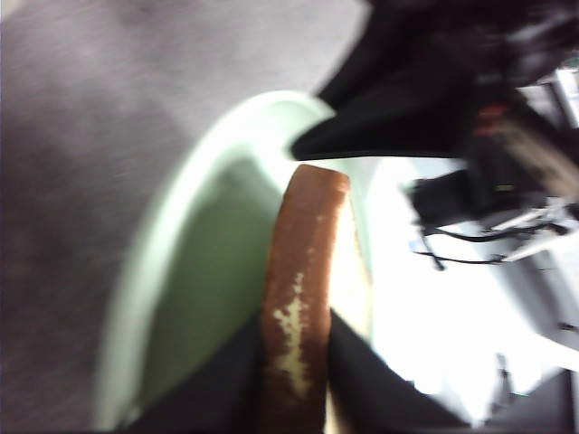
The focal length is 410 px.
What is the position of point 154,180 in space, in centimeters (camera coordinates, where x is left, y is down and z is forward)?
(9.1, -2.4, 26.3)

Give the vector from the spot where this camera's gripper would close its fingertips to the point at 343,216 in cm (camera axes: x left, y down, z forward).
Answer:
(-1.1, -3.0, -1.7)

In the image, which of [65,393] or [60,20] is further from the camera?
[60,20]

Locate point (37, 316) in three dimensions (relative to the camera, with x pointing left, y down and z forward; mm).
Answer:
(126, 48, 201)

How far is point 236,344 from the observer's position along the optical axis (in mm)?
96

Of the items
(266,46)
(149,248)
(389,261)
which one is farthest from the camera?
(389,261)

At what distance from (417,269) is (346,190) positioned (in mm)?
388

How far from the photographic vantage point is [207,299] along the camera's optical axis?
156 mm

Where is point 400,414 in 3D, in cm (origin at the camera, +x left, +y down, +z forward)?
(-1.8, 3.3, 7.0)

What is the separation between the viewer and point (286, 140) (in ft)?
0.64

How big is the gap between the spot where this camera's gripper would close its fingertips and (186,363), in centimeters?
4.7

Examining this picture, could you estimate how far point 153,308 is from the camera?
5.22 inches

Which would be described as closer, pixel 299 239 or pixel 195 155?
pixel 299 239

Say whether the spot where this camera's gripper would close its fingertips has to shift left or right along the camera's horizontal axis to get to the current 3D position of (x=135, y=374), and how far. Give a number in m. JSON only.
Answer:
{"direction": "left", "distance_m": 0.049}

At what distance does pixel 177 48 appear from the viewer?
0.30 meters

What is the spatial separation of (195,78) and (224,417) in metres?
0.28

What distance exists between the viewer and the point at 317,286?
0.09m

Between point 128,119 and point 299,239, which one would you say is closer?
point 299,239

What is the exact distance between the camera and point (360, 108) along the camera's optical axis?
6.50 inches

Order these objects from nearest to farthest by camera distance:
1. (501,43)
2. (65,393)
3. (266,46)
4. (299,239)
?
(299,239), (501,43), (65,393), (266,46)

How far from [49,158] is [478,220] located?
16.00 inches

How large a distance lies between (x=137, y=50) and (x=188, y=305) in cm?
20.8

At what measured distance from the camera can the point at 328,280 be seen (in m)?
0.10

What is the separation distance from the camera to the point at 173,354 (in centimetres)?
13.6

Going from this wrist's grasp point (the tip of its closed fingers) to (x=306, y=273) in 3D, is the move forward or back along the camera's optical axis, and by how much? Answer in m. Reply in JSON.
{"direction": "back", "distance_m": 0.028}

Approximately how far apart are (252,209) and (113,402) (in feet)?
0.27
